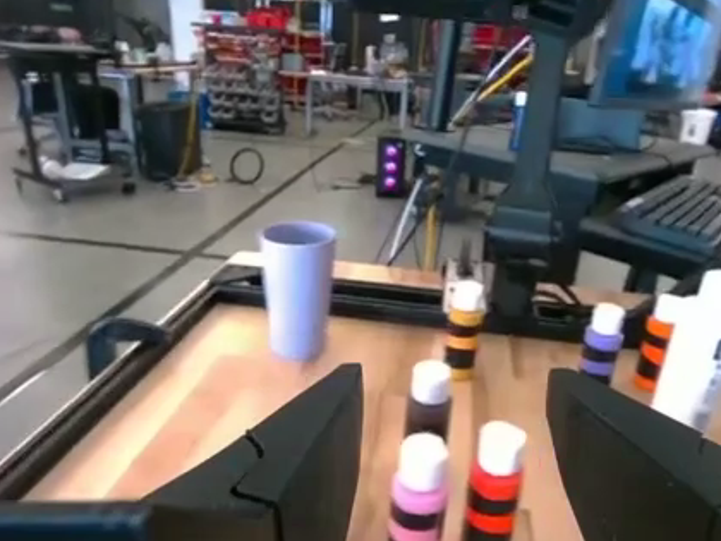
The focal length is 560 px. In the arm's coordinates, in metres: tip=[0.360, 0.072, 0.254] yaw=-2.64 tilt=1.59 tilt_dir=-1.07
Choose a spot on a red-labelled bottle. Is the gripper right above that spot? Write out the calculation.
Red-labelled bottle: pixel (491, 497)
Going straight down, the gripper lands: below the image
Error right in the image ≈ 0.049 m
Error up in the image ≈ 0.183 m
Image right, in the arm's axes = (cos(yaw), sin(yaw)) = (cos(-2.64), sin(-2.64)) = (-0.877, -0.481)
Image up, in the arm's axes = (-sin(yaw), cos(yaw)) = (0.481, -0.877)
Move = error right × image right + error up × image up = 0.049 × (-0.877, -0.481) + 0.183 × (0.481, -0.877) = (0.045, -0.184) m
Target = tip + move = (0.360, 0.072) + (0.045, -0.184) = (0.405, -0.112) m
Length of the move = √(0.045² + (-0.184)²) = 0.189 m
Lined up (within 0.02 m)? 0.189 ≥ 0.02, so no
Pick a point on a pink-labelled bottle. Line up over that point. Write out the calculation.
Pink-labelled bottle: pixel (418, 512)
Going straight down, the gripper lands: below the image
Error right in the image ≈ 0.004 m
Error up in the image ≈ 0.164 m
Image right, in the arm's axes = (cos(yaw), sin(yaw)) = (cos(-2.64), sin(-2.64)) = (-0.877, -0.481)
Image up, in the arm's axes = (-sin(yaw), cos(yaw)) = (0.481, -0.877)
Move = error right × image right + error up × image up = 0.004 × (-0.877, -0.481) + 0.164 × (0.481, -0.877) = (0.075, -0.146) m
Target = tip + move = (0.360, 0.072) + (0.075, -0.146) = (0.435, -0.074) m
Length of the move = √(0.075² + (-0.146)²) = 0.164 m
Already lined up (within 0.02 m)? 0.164 ≥ 0.02, so no
